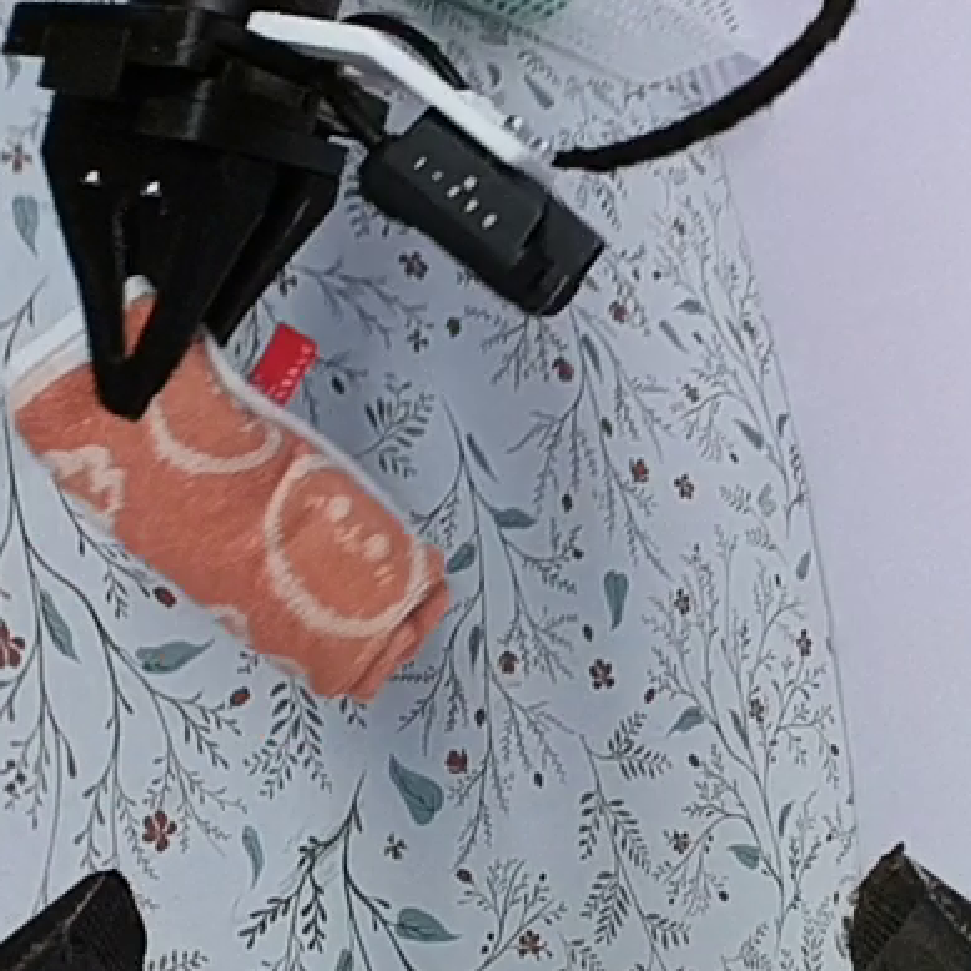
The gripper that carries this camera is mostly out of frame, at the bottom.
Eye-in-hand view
how much to nudge the hand left or right for the floral cloth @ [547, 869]
I need it in cm. Return JSON. Positive means left. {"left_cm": -2.8}
Robot, is the orange towel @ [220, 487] under 9.6 cm from your finger tips? Return JSON. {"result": false}
With 40 cm more along my pointing direction, would I still be short of the floral cloth? Return JSON. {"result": false}
